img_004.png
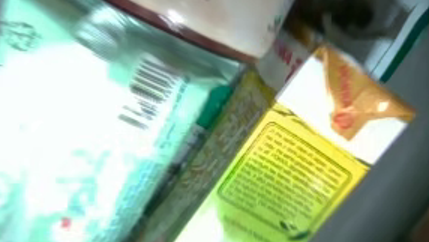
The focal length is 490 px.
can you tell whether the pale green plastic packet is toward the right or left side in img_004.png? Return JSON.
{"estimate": "left"}

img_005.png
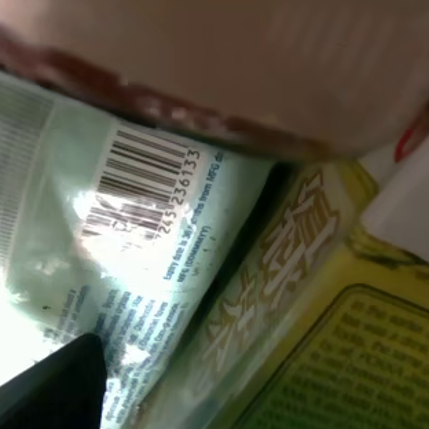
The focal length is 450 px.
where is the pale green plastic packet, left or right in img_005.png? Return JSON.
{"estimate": "left"}

